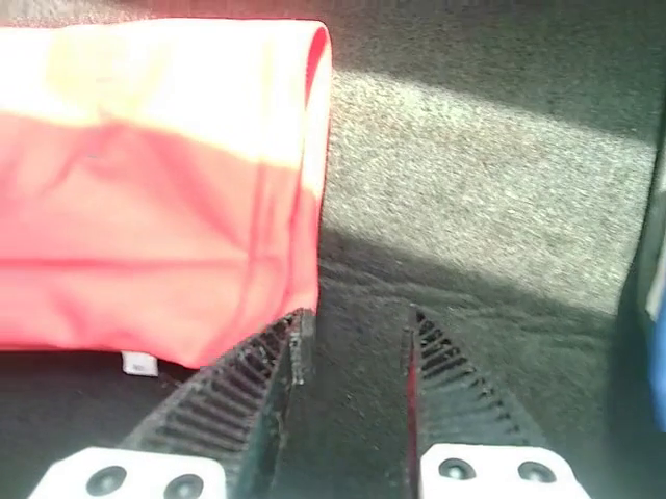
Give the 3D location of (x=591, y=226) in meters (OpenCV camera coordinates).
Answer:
(0.121, -0.007, 0.220)

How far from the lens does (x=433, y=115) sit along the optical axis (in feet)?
0.743

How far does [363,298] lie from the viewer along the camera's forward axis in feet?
0.735

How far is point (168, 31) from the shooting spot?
21.8 cm

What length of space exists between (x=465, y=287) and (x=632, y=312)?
75mm

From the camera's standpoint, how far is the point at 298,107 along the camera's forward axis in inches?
8.21

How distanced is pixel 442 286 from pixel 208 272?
0.107 metres

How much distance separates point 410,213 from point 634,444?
14.6 centimetres

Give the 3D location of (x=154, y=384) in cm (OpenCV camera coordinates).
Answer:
(-8.3, 6.9, 22.7)

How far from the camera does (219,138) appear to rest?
0.205m

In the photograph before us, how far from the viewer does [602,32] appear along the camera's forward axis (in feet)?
0.739

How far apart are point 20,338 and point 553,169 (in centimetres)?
25.1

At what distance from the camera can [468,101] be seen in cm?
22.6

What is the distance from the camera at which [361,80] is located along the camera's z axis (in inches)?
9.01

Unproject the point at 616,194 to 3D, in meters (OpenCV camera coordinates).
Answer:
(0.133, -0.021, 0.220)

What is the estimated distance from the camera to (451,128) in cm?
22.6

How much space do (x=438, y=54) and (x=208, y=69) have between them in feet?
0.356

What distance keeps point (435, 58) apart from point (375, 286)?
0.113 metres
